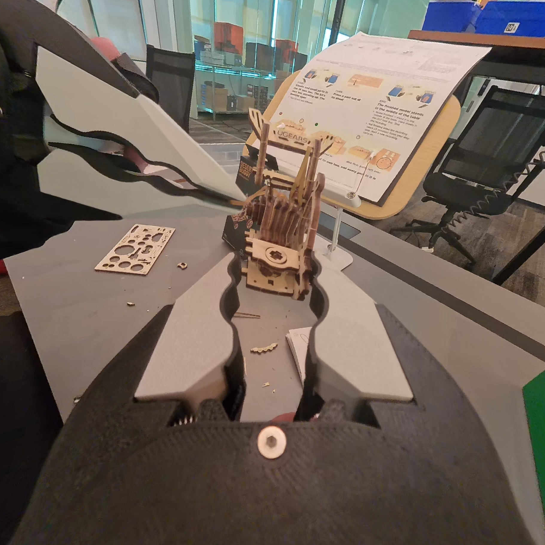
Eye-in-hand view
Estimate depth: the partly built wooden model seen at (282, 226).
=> Approximately 14.9 cm
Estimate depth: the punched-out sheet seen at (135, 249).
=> Approximately 48.4 cm
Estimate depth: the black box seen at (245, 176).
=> Approximately 45.7 cm
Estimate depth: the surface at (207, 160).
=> Approximately 12.4 cm
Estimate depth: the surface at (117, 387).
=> Approximately 6.3 cm
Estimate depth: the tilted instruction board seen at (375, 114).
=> Approximately 41.6 cm
